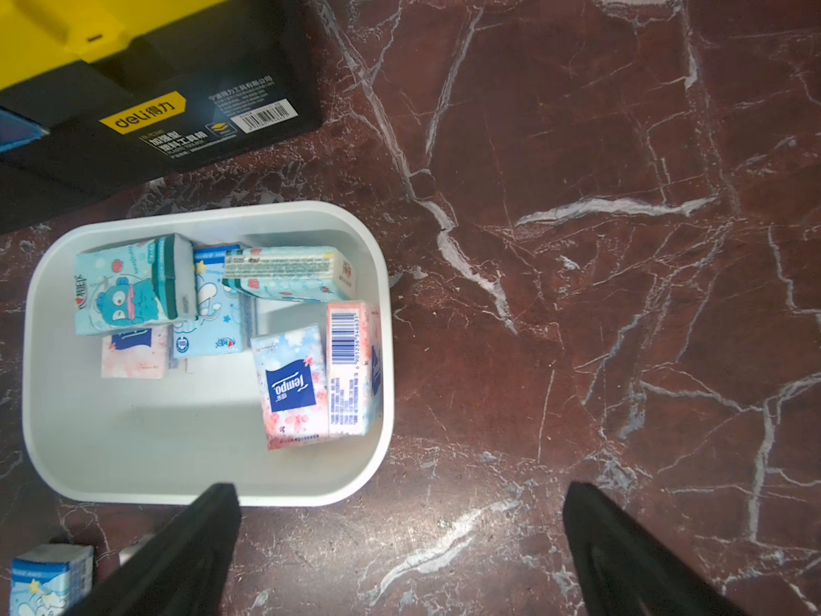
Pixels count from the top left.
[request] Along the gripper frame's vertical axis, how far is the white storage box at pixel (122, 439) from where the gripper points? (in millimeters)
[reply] Down: 118 mm
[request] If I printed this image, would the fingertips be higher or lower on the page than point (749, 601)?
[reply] Higher
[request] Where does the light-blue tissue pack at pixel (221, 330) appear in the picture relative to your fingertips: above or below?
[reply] Above
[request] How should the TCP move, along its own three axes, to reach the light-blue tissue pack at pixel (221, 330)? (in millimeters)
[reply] Left: 129 mm, down: 38 mm, forward: 149 mm
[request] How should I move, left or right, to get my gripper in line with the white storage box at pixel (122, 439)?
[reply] Left
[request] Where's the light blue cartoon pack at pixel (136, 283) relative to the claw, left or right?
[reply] Left
